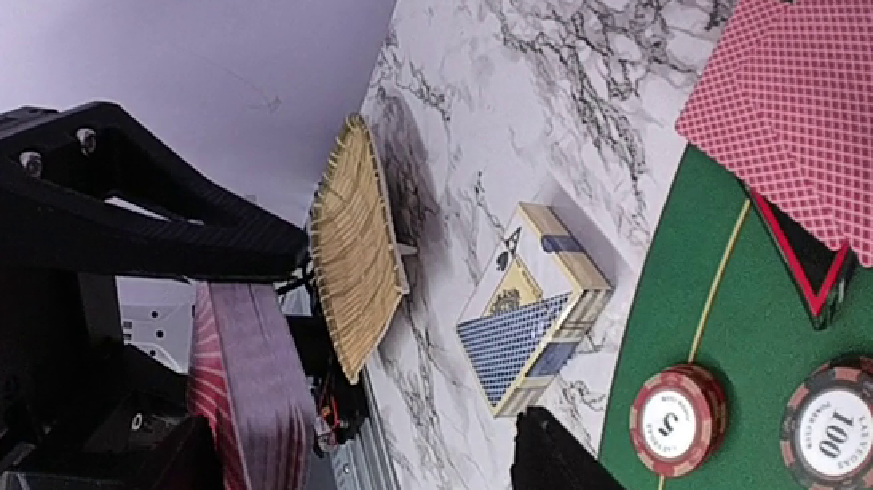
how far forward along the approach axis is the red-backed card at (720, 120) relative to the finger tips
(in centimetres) Roughly 9.5 cm.
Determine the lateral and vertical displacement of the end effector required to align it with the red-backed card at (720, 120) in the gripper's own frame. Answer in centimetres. It's 12.7 cm to the right and 2.9 cm up.
